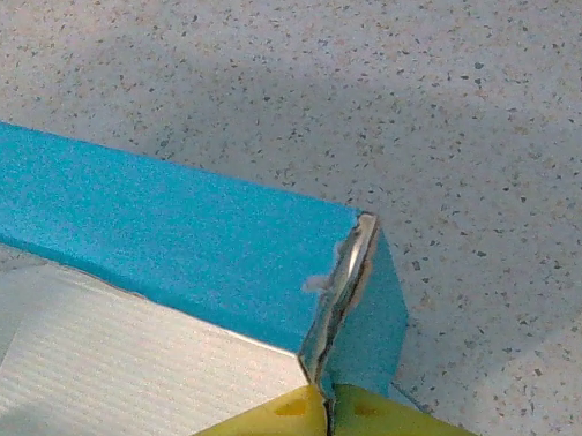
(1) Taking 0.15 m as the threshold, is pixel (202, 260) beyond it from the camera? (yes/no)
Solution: no
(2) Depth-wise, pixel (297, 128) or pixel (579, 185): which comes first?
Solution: Pixel (579, 185), it seems.
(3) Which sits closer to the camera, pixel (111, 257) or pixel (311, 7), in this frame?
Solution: Pixel (111, 257), I think.
